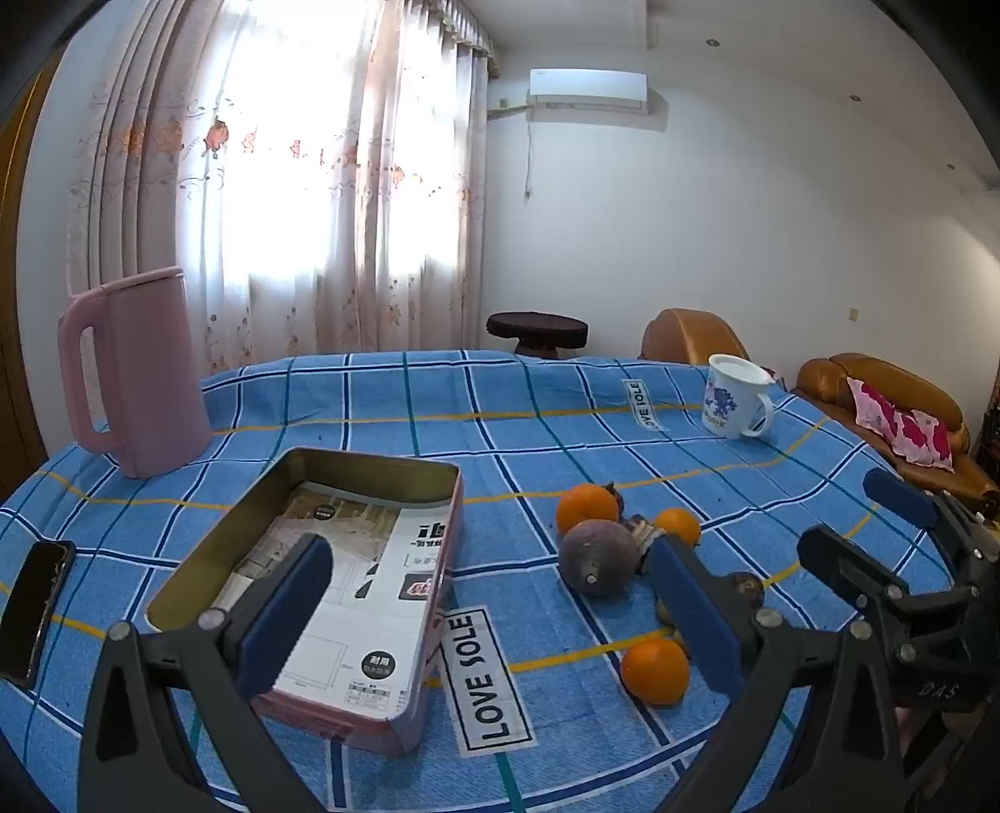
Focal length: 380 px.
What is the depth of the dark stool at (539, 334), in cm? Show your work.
True span ≈ 58.1 cm
Opposite edges: (487, 327), (586, 341)
Span in the image = sqrt((586 - 487)^2 + (341 - 327)^2) = 100 px
Depth = focal length * true span / span in the image = 380 * 58.1 / 100 = 220.8 cm
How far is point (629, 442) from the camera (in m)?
0.429
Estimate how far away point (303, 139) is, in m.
0.907
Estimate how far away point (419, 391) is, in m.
0.462
